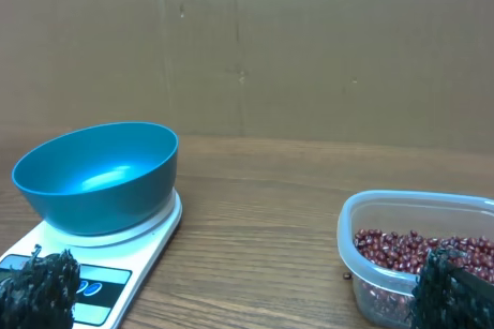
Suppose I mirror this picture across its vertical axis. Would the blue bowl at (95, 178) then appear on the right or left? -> right
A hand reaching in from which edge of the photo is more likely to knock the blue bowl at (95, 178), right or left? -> left
